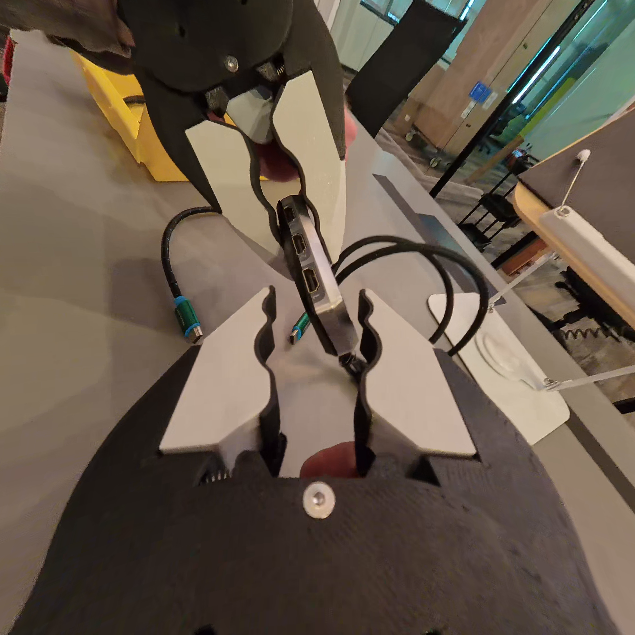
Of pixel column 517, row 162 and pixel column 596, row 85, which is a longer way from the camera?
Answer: pixel column 596, row 85
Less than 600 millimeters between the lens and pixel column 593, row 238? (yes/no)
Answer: yes
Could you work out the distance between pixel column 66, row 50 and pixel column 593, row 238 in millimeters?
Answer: 729
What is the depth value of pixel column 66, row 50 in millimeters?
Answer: 394
